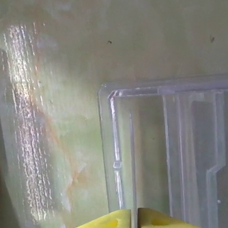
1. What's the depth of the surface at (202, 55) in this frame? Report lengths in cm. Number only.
12.0
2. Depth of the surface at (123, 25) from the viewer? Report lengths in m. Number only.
0.127
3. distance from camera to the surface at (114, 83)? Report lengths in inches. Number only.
5.2
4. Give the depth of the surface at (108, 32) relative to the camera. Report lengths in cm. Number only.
12.9
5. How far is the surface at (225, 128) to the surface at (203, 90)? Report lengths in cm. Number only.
2.0
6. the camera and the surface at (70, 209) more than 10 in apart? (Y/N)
N.
